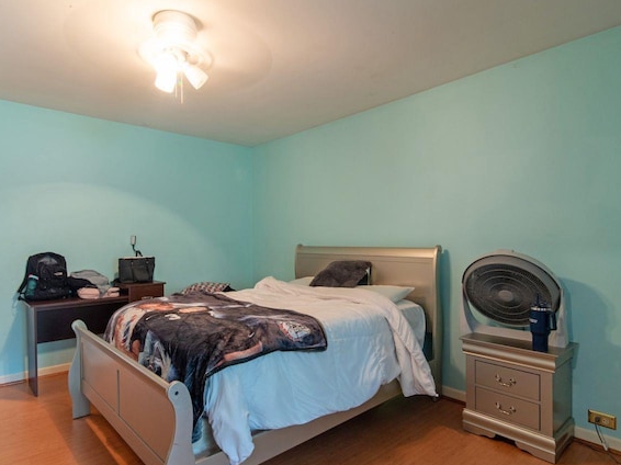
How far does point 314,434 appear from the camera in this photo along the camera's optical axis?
2.03 meters

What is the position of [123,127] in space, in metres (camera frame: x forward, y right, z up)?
(3.96, -1.94, 1.08)

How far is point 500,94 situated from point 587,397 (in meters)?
2.06

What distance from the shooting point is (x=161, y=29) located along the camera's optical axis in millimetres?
2095

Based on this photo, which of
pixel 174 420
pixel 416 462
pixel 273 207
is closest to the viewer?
pixel 174 420

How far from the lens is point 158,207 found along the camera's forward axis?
4.19m

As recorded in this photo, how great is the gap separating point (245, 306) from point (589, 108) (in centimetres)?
252

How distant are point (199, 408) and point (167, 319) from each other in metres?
0.70

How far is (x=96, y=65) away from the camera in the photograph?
2644 mm

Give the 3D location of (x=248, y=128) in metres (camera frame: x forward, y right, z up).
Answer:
(4.18, -0.68, 1.13)

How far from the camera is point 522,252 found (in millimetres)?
2597

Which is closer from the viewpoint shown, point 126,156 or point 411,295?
point 411,295

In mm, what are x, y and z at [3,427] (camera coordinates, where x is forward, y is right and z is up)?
(2494, -2057, -1307)

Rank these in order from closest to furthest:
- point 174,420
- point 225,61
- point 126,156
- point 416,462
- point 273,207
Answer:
point 174,420 → point 416,462 → point 225,61 → point 126,156 → point 273,207

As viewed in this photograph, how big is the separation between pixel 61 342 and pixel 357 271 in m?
2.88

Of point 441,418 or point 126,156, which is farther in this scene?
point 126,156

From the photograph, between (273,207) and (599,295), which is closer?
(599,295)

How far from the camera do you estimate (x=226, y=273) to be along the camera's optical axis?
4748 mm

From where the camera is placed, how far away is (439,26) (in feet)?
7.29

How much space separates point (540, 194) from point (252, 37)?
6.87 ft

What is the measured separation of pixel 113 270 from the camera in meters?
3.86

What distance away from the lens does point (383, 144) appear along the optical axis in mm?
3465

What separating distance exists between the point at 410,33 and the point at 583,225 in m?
1.57
